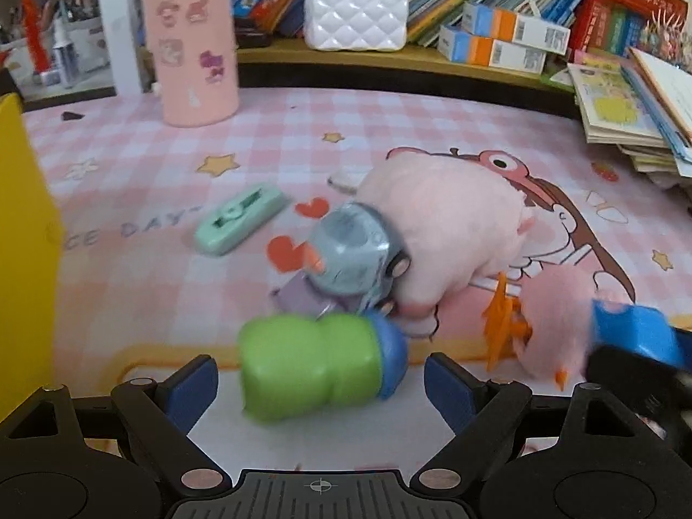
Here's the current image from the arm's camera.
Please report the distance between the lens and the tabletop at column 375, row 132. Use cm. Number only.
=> 38.9
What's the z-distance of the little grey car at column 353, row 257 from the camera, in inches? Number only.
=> 7.2
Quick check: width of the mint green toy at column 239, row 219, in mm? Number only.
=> 29
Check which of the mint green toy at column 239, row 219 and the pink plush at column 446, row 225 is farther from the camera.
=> mint green toy
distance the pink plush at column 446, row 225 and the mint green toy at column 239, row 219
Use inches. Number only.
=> 5.3
